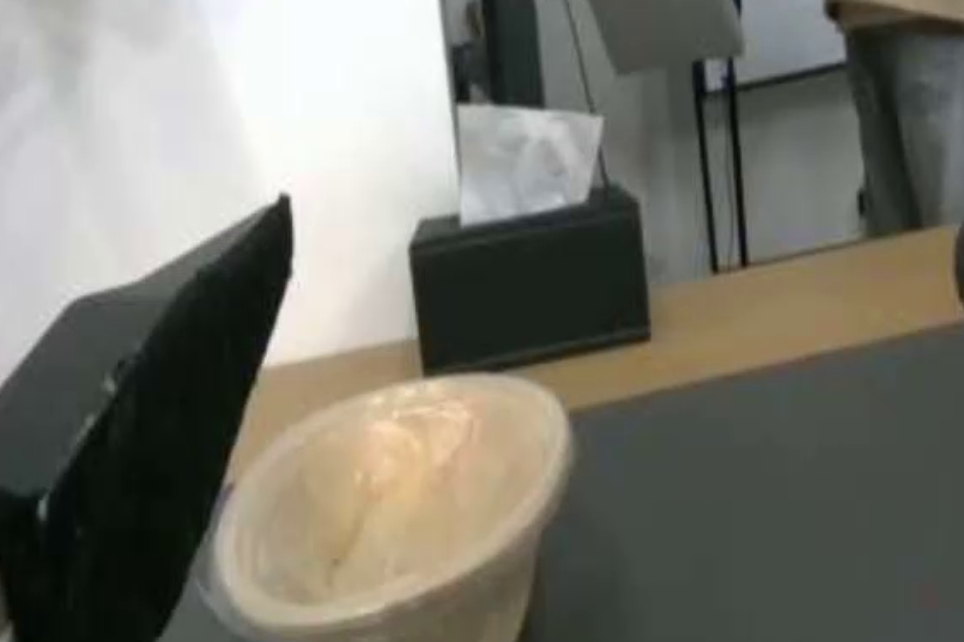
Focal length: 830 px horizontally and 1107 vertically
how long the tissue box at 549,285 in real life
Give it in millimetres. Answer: Roughly 195 millimeters.
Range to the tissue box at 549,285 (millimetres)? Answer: 709 millimeters.
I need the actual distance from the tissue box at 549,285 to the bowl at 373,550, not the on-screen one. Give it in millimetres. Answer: It's about 327 millimeters.
